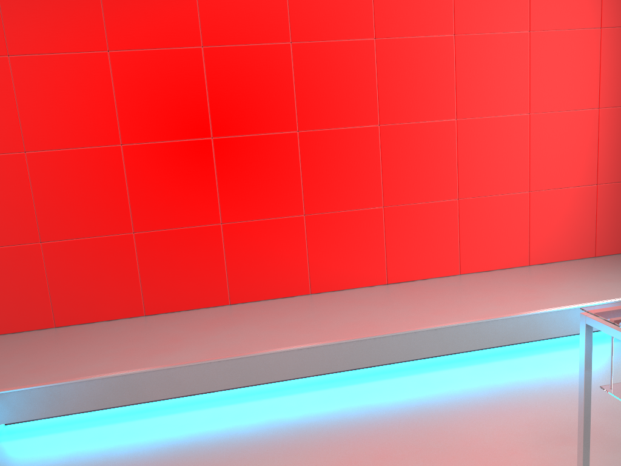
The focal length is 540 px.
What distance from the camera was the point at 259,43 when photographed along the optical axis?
3.04 metres

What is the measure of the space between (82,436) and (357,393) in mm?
1255

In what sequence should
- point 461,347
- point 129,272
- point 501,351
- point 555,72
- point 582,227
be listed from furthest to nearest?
1. point 582,227
2. point 555,72
3. point 129,272
4. point 501,351
5. point 461,347

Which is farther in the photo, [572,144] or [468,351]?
[572,144]

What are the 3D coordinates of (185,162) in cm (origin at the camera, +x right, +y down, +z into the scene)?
(-72, -40, 307)

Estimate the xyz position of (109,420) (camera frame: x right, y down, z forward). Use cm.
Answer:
(-93, 87, 250)

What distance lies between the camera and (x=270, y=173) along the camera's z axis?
317cm

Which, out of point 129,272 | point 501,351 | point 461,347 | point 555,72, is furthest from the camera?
point 555,72

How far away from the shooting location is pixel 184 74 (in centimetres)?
299

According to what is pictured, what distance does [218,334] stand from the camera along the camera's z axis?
280cm

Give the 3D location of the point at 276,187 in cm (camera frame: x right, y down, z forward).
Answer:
(-20, -27, 320)

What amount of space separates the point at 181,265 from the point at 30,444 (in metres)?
1.19

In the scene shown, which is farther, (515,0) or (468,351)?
(515,0)

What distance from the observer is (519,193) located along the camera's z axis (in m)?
3.51

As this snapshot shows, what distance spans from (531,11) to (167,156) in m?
2.38

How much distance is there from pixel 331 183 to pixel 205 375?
1.37 m

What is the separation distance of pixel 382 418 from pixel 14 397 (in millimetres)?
1594

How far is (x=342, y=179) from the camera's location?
10.7ft

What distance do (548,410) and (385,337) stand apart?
77 cm

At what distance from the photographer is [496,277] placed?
341 centimetres

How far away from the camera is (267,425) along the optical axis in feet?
7.74

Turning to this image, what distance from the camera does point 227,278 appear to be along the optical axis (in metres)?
3.23

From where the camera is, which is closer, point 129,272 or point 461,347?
point 461,347
